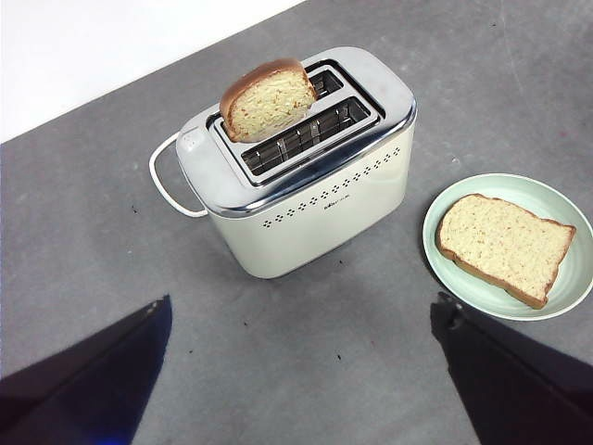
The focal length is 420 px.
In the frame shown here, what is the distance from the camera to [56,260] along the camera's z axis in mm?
623

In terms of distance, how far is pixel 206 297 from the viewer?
0.562 meters

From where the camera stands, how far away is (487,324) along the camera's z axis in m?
0.107

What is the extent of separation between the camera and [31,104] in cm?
74.0

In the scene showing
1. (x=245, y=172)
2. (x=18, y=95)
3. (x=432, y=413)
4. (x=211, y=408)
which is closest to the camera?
(x=245, y=172)

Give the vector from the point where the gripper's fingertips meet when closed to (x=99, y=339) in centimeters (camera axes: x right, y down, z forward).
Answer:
(-4.8, 0.1, -3.3)

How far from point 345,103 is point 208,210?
0.609ft

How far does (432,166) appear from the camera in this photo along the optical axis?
2.031 ft

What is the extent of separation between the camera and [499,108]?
2.159 feet

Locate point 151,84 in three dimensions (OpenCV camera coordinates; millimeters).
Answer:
(-286, -261, 796)

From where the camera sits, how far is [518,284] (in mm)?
485

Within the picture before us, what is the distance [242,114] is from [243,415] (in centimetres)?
33.6

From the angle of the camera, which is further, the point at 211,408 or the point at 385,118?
the point at 211,408

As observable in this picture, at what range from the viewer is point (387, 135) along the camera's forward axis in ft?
1.395

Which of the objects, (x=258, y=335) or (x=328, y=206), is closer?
(x=328, y=206)

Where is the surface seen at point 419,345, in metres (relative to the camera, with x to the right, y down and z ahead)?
(0.136, 0.143, 0.494)

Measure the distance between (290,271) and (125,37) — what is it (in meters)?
0.520

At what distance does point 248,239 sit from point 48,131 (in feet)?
1.787

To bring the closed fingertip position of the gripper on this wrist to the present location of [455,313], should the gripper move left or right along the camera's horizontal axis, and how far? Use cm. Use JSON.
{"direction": "right", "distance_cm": 4.2}

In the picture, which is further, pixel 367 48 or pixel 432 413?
pixel 367 48

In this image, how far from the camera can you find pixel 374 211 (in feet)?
1.747

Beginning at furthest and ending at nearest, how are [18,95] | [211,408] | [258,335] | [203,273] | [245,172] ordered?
[18,95] → [203,273] → [258,335] → [211,408] → [245,172]

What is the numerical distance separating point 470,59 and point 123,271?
2.137ft

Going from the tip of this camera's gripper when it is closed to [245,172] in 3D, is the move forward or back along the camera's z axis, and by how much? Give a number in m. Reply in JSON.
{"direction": "forward", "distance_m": 0.287}

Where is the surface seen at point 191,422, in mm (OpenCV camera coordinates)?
(-128, 228, 485)

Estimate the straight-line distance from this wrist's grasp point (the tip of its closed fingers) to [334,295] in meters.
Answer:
0.413

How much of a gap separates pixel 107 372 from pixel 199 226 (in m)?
0.538
